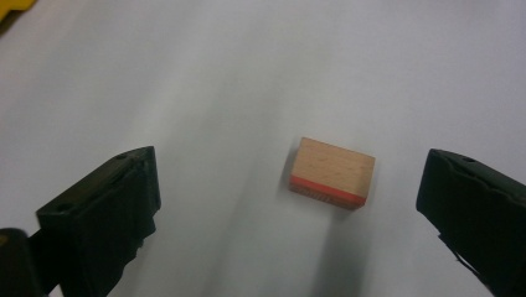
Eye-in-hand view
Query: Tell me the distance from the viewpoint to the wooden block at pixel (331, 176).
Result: 120 mm
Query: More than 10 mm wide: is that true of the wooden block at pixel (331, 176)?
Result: Yes
